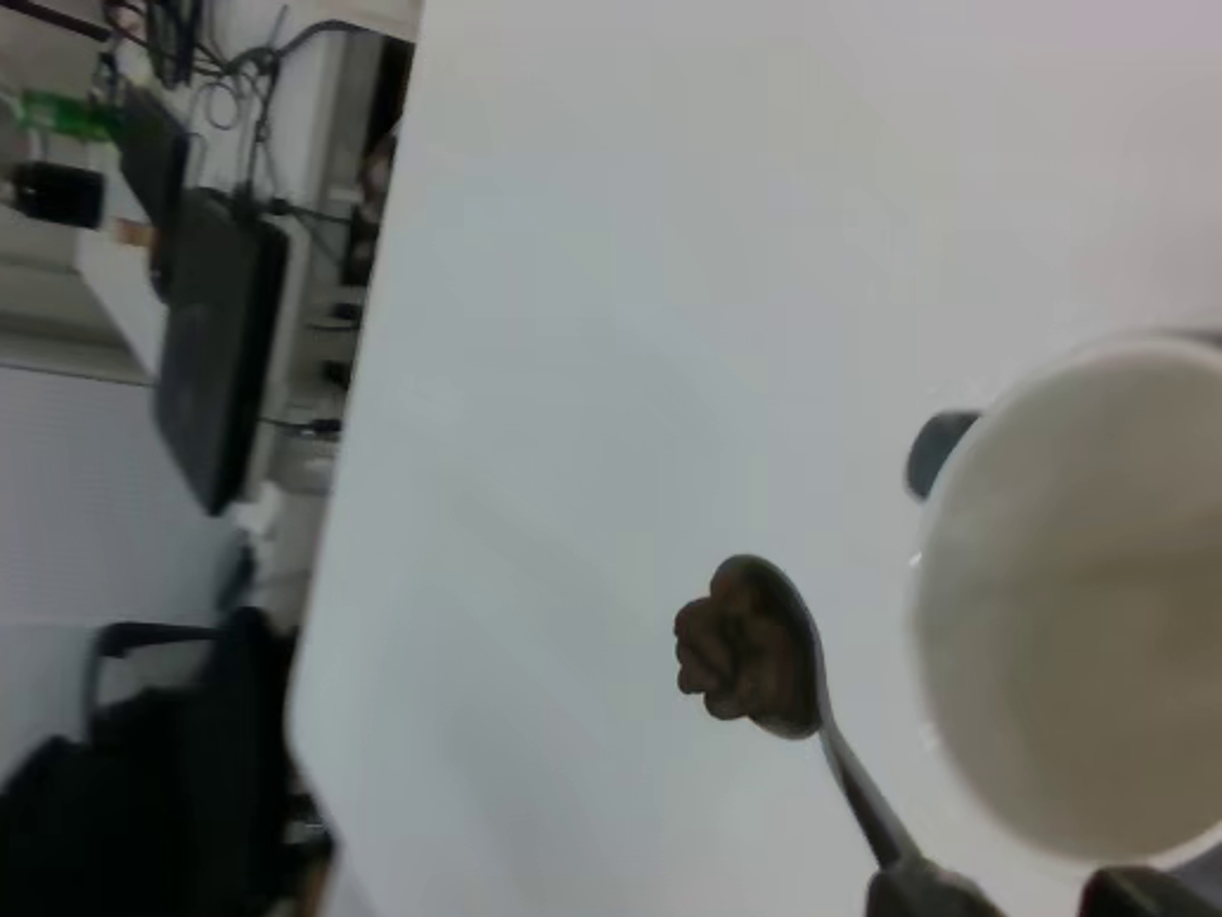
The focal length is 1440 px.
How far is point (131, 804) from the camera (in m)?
2.49
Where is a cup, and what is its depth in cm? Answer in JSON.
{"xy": [1066, 581], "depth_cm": 22.9}
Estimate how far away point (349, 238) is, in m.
1.20
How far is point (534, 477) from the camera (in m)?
0.57
